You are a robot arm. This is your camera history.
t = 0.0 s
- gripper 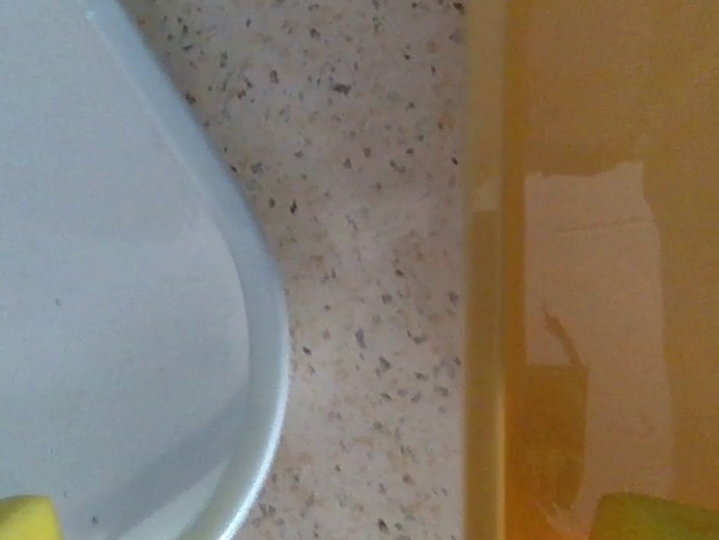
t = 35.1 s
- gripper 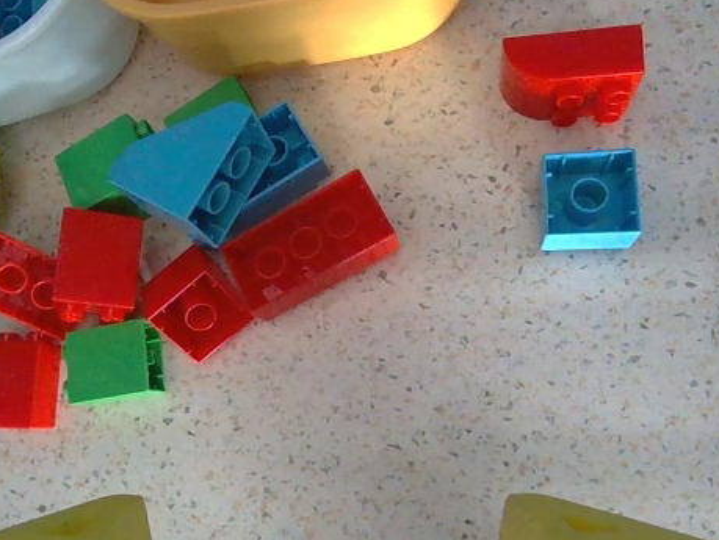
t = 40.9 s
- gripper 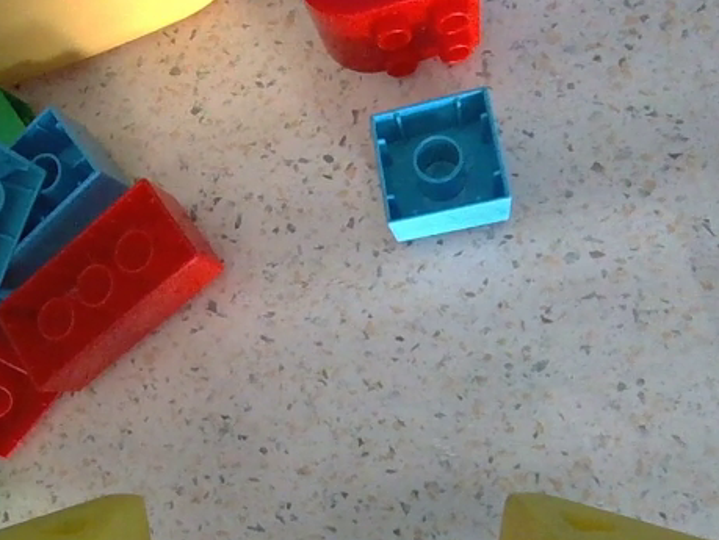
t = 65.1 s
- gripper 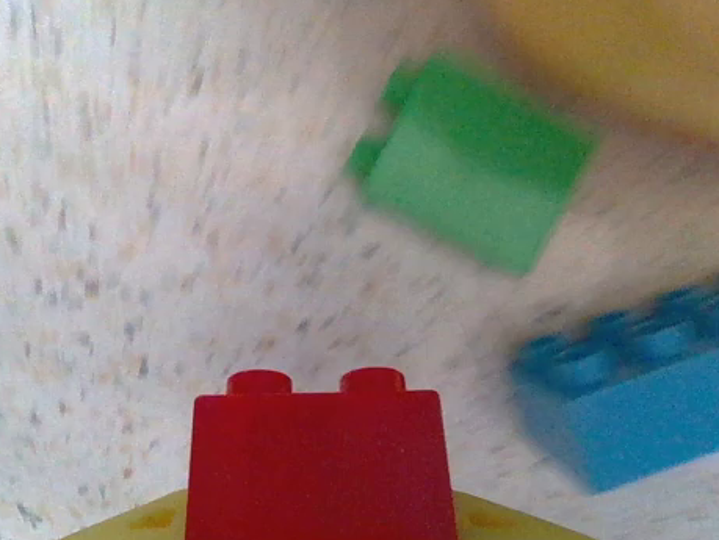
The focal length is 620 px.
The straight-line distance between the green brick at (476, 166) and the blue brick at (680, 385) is 6 cm.
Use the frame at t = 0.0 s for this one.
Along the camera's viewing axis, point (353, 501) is 16 cm out.
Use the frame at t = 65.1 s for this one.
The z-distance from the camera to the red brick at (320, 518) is 7 cm.
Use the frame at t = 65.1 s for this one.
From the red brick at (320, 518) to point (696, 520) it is 12 cm.
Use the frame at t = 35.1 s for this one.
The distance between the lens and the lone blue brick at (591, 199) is 24 cm.
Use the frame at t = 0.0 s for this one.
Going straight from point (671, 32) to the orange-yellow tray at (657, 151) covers 3 cm.
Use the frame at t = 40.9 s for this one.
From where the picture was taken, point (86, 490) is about 19 cm away.
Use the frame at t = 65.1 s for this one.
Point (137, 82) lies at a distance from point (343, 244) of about 6 cm.
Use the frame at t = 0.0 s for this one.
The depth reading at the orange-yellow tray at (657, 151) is 15 cm.
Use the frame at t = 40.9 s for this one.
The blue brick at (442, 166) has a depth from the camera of 17 cm.
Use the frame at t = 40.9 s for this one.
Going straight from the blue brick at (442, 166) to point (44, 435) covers 15 cm.
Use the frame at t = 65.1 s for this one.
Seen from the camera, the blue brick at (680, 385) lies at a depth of 11 cm.
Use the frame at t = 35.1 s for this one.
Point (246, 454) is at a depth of 25 cm.
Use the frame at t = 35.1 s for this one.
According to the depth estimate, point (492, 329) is 24 cm from the camera.
